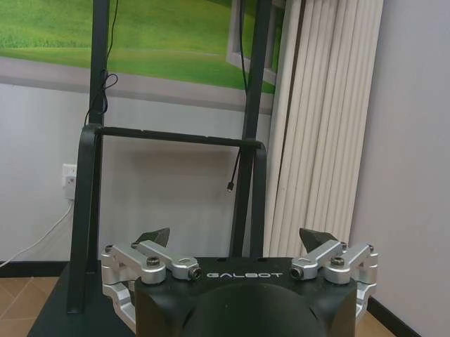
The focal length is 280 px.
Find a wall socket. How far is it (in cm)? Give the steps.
Position in the image: (69, 168)
Edges: (68, 198), (69, 164)
Size in pixels = √((69 - 68)² + (198 - 164)²) = 34 px
Physical size ≈ 12.3 cm
Distance from the camera = focal length · physical size / size in pixels = 280 · 12.3 / 34 = 101.3 cm
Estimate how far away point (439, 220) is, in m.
0.809
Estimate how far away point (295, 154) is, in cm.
101.0
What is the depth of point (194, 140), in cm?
77.3
